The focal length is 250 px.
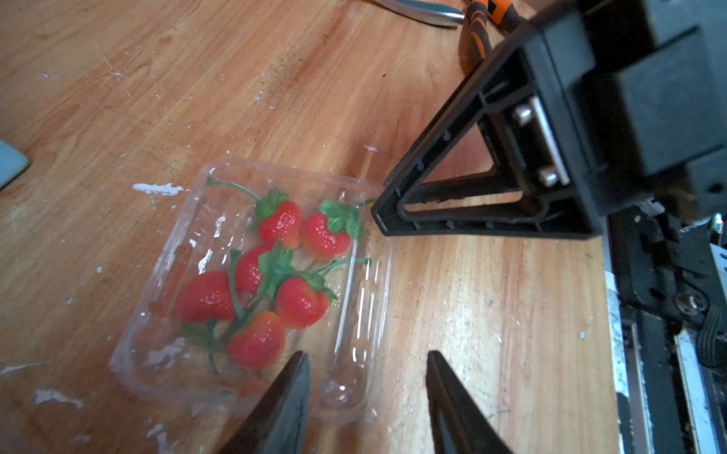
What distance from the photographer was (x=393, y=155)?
0.190 m

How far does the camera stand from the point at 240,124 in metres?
0.183

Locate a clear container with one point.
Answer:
[366, 299]

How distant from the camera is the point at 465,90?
3.87 inches

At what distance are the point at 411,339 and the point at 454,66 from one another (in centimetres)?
23.1

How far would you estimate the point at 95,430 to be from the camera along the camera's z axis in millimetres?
110

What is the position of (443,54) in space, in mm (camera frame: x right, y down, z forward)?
(75, -150, 247)

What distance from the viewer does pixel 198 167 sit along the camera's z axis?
6.52 inches

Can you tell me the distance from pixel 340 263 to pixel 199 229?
86 millimetres

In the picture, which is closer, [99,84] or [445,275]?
[445,275]

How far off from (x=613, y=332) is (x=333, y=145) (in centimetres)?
21.6

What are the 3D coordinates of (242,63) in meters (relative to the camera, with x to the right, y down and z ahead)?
(-0.101, -0.119, 0.207)

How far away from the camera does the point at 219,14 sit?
0.742 feet

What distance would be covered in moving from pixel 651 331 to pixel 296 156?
0.257m

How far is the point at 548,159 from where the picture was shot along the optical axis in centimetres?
9.4

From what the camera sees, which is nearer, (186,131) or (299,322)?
(299,322)

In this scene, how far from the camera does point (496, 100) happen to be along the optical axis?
0.307ft

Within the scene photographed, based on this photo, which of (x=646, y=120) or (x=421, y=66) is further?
(x=421, y=66)
